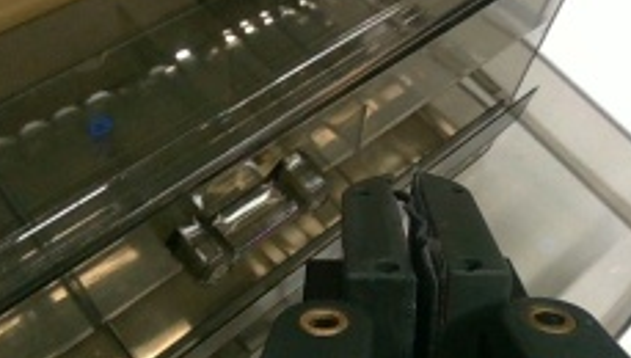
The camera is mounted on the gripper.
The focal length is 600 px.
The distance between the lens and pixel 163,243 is 11.9 centimetres.
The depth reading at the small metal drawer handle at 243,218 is 12.2 centimetres.
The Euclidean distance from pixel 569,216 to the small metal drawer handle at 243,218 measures 15.6 centimetres.
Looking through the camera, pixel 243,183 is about 12.1 centimetres away.
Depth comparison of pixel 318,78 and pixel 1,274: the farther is pixel 318,78.
